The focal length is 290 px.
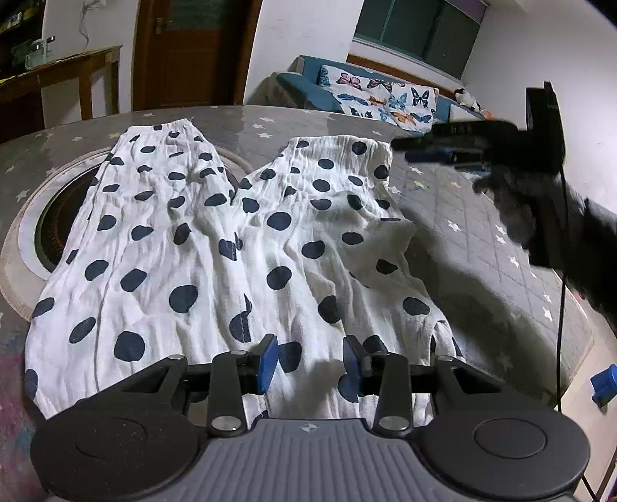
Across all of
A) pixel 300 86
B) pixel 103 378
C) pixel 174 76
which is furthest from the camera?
pixel 174 76

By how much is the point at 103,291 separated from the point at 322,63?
2222mm

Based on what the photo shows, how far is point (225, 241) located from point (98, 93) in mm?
2273

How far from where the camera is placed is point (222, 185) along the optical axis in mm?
271

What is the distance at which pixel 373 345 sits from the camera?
0.579 ft

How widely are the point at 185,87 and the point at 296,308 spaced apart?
94.38 inches

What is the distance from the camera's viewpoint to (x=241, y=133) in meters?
0.405

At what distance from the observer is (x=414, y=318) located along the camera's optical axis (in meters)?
0.190

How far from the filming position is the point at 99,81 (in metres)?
1.288

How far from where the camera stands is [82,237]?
0.645ft

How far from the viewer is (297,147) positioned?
35.6 cm

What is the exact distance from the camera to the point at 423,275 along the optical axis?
25.9 cm

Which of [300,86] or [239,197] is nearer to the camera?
[239,197]

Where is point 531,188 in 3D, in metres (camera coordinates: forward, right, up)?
(0.191, 0.195, 0.074)

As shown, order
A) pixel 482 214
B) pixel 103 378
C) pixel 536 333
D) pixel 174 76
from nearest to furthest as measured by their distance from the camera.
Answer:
pixel 103 378, pixel 536 333, pixel 482 214, pixel 174 76

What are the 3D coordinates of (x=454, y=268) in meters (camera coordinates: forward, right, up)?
(0.279, 0.152, 0.004)

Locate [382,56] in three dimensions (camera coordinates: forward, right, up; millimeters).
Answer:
(2165, 698, 2113)

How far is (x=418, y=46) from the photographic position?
238.4 centimetres

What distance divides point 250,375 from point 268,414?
6.3 cm

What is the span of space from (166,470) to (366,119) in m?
0.749

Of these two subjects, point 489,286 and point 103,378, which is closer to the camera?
point 103,378

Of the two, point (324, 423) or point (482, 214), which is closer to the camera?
point (324, 423)

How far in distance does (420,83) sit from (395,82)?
685 mm
